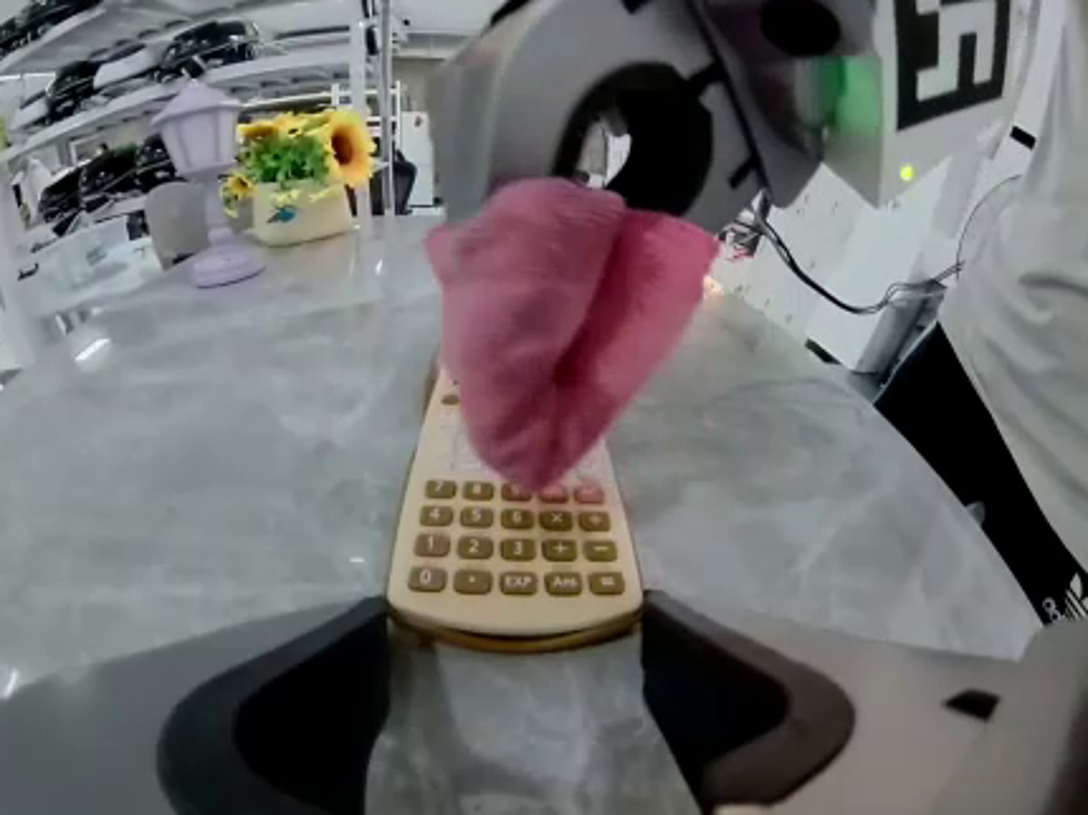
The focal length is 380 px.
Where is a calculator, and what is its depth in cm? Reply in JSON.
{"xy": [497, 565], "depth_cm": 10.2}
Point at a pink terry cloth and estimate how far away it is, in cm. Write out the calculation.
Position in the image: (570, 292)
Edge pixels: (447, 226), (642, 384)
Size in the image = √((642 - 447)² + (384 - 226)²) = 251 px
Real size ≈ 6.8 cm
Distance from the camera = focal length × real size / size in the image = 380 × 6.8 / 251 = 10.3 cm
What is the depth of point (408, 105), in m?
3.95
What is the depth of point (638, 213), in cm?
10.5
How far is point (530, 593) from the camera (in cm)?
9.6
